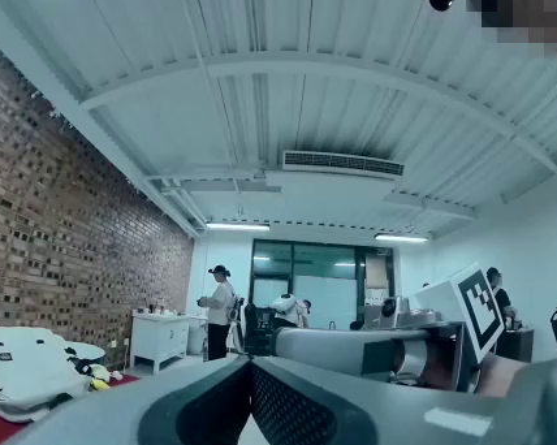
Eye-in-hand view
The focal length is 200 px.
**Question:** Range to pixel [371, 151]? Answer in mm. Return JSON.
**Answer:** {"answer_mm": 2308}

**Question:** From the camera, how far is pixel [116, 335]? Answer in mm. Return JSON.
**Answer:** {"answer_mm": 1591}

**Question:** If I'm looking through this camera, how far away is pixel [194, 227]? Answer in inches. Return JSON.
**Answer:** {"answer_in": 161.6}

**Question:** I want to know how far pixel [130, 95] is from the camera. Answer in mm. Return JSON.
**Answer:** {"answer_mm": 1496}

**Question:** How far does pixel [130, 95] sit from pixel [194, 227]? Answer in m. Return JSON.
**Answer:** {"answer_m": 2.995}

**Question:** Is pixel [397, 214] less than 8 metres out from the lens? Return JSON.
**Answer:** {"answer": true}

